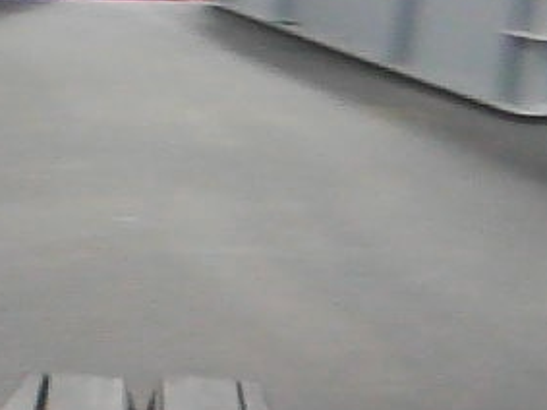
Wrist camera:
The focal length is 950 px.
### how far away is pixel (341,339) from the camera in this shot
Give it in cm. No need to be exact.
45 cm

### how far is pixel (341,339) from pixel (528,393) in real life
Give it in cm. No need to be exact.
8 cm

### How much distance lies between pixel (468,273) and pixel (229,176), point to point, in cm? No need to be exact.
18 cm

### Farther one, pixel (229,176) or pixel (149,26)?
pixel (149,26)

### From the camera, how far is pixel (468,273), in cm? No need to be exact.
54 cm

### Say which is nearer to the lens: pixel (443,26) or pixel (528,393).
pixel (528,393)

